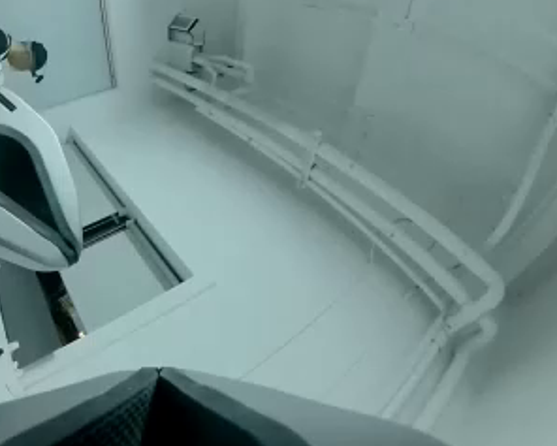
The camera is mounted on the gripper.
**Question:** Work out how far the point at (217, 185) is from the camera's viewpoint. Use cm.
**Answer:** roughly 206.9cm

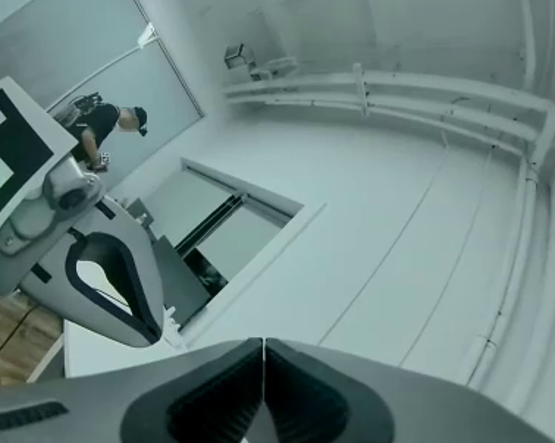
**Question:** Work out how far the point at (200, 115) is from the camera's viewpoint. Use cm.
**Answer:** roughly 263.1cm

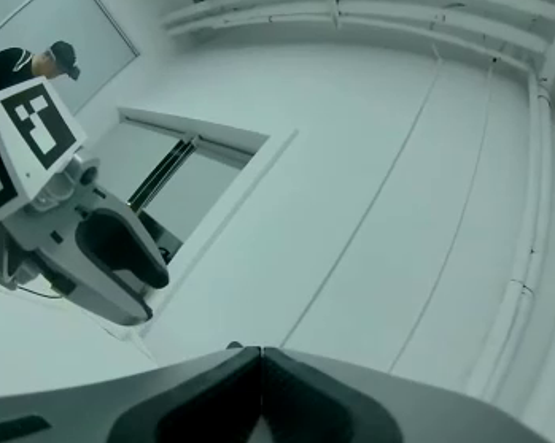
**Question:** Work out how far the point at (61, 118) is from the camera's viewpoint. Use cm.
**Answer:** roughly 11.9cm

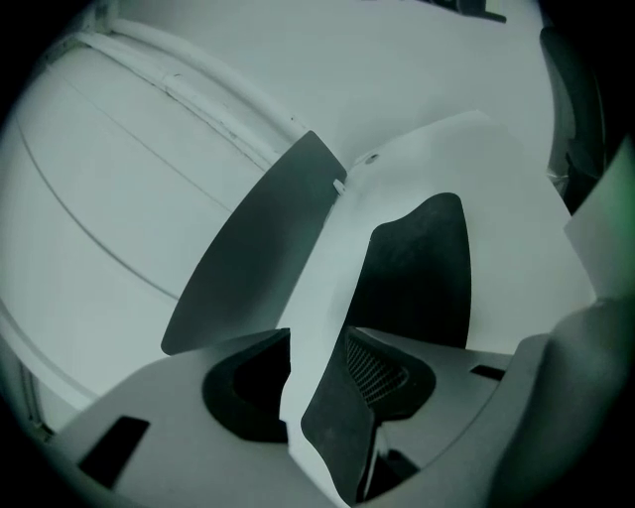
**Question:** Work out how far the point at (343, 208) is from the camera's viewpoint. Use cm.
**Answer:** roughly 48.8cm

